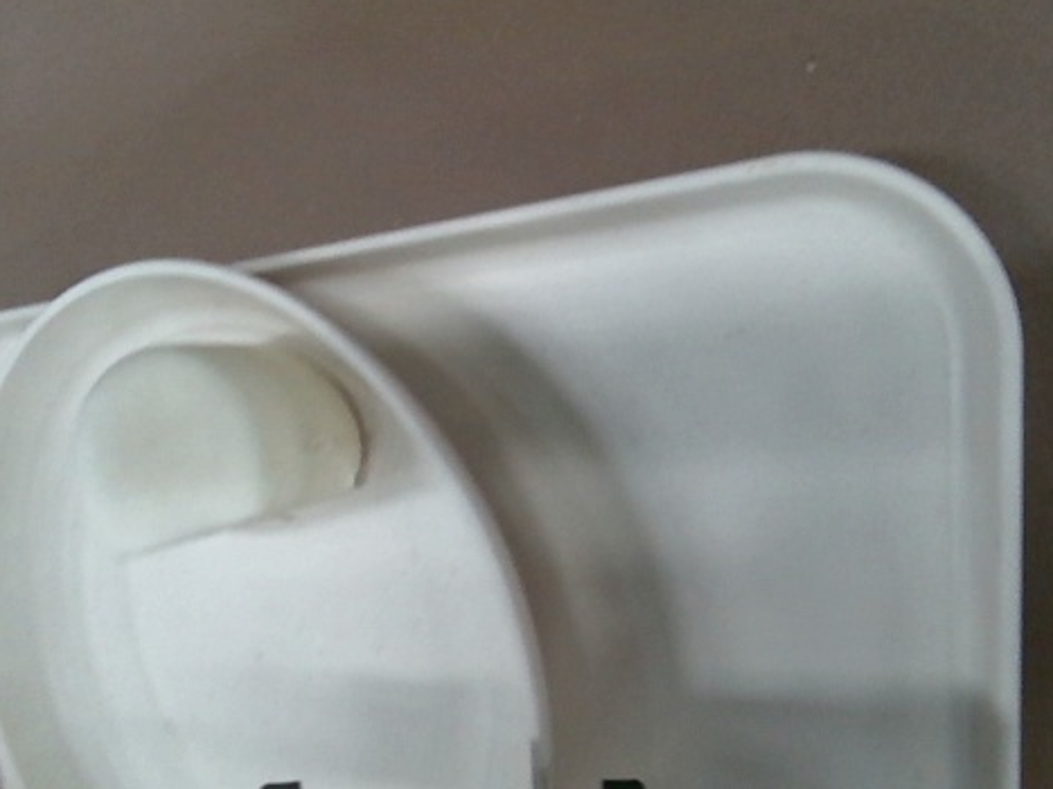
Confirm or deny: the bun at (222, 433) is wider than 20 millimetres.
Answer: Yes.
Estimate the true distance between the plate at (301, 706) and the bun at (222, 433). Use mm. Tell me briefly.
Answer: I get 91 millimetres.
How long is the bun at (222, 433)? Use mm. Tell me briefly.
Answer: That's around 57 millimetres.
How far away does the tray at (797, 479) sit from the point where this was shot? Use mm. Tell me briefly.
Answer: The tray at (797, 479) sits about 159 millimetres away.
For this image, determine the depth of the bun at (222, 433). Use mm. Tell me briefly.
Answer: Its depth is about 179 millimetres.
